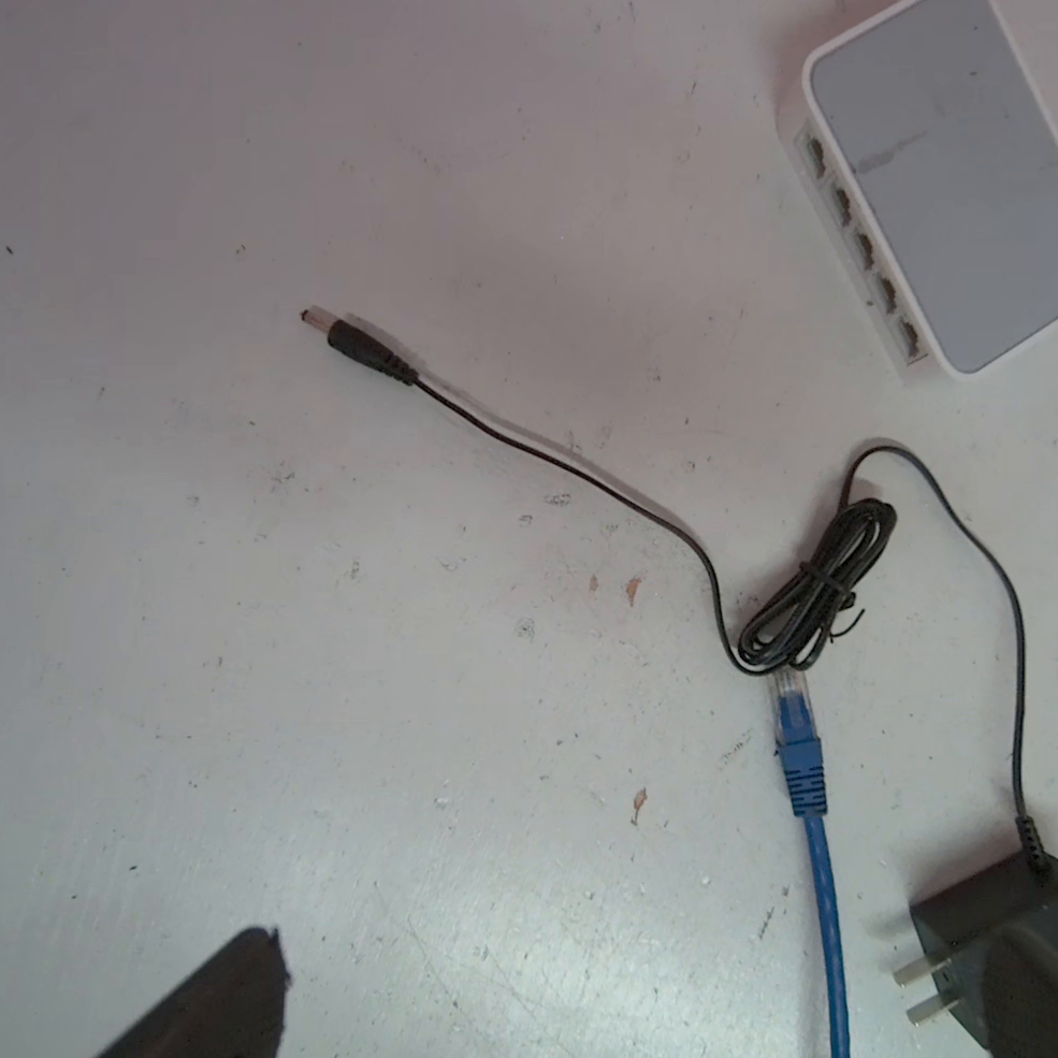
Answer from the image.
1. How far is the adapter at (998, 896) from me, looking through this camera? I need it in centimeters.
23.3 cm
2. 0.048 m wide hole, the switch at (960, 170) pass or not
no
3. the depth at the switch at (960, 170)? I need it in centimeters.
22.0 cm
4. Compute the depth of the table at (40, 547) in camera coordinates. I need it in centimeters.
20.4 cm
